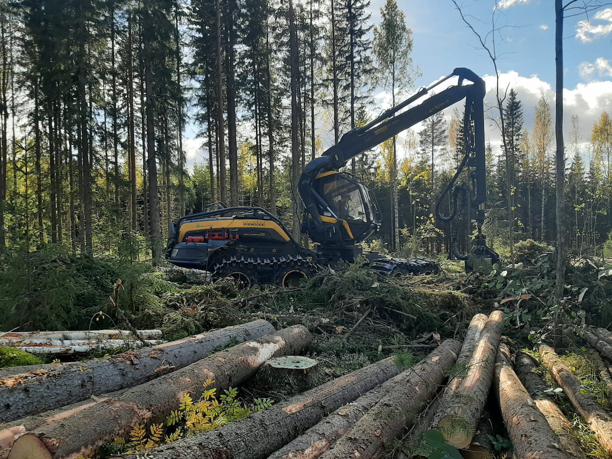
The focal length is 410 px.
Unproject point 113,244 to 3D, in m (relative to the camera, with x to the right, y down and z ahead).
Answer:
(-3.35, 0.25, 7.08)

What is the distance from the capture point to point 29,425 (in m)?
2.35

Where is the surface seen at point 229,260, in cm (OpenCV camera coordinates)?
(-166, 67, 884)

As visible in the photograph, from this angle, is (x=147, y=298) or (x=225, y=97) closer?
(x=147, y=298)

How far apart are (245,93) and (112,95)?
600 centimetres

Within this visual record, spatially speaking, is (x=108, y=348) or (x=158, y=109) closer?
(x=108, y=348)

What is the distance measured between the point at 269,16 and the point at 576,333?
18.2m

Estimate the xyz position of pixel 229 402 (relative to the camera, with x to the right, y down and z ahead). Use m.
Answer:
(-0.62, 1.40, 3.30)

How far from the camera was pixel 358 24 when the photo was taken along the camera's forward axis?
2038 cm

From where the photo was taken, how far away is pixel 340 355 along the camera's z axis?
16.5 feet

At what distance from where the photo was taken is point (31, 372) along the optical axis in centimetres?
303

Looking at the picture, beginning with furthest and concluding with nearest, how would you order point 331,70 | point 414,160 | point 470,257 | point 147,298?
point 414,160
point 331,70
point 470,257
point 147,298

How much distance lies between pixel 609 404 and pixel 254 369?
296 cm

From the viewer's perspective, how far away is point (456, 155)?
3284 cm

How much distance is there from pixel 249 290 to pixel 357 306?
207 centimetres

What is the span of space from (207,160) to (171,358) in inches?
810

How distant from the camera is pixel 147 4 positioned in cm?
1494

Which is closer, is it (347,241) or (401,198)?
(347,241)

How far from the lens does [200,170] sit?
45250 millimetres

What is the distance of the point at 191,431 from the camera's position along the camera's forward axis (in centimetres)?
262

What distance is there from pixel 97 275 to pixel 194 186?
624 inches

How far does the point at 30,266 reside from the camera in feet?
16.4

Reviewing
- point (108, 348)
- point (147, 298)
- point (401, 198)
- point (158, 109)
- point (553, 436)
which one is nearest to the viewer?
point (553, 436)
